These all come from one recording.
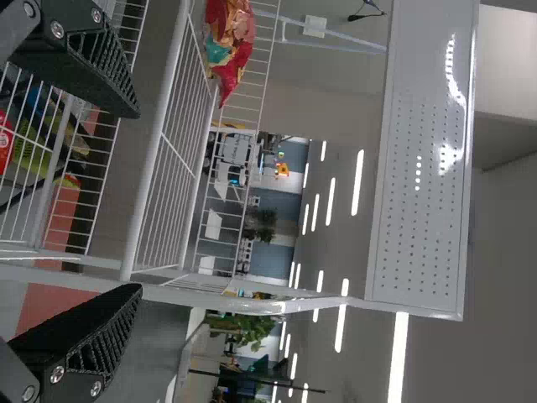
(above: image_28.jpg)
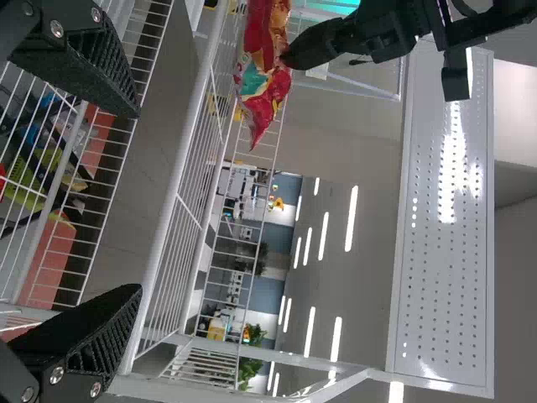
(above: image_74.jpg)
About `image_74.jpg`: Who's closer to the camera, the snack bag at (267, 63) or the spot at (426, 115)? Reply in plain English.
The snack bag at (267, 63), by the look of it.
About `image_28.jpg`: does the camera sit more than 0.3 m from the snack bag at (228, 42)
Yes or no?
Yes
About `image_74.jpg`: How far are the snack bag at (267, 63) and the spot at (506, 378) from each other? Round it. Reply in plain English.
The distance is about 2.5 m.
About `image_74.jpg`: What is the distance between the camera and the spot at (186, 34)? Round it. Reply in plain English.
0.8 m from the camera.
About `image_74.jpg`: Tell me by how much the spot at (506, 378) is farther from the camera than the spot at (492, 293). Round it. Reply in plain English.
It's 1.4 m deeper.
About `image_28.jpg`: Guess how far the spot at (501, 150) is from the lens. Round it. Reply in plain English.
I'd say 2.1 m.
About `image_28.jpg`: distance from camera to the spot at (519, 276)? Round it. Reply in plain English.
I'd say 2.0 m.
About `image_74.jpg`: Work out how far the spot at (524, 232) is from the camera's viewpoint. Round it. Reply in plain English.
I'd say 2.1 m.
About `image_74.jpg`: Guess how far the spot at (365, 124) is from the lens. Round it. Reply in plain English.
Roughly 1.8 m.
